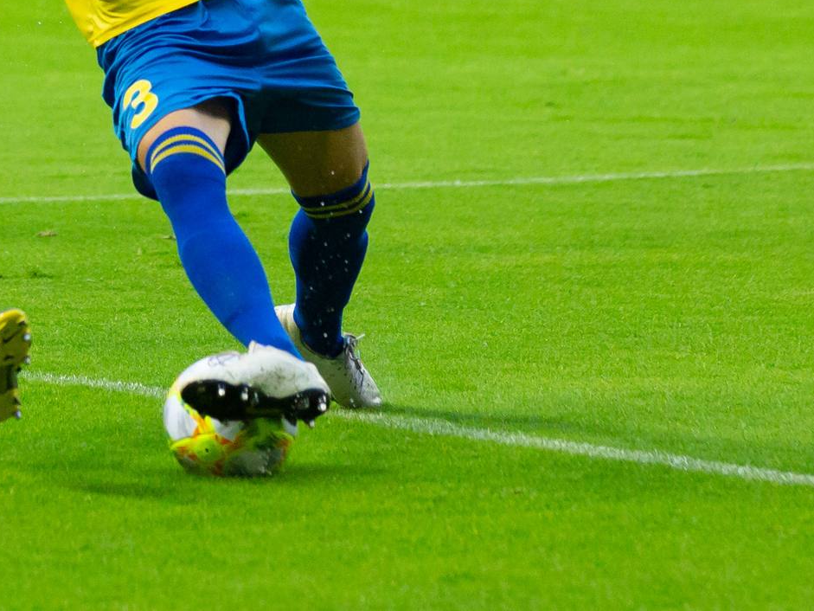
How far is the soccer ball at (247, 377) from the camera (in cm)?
950.0
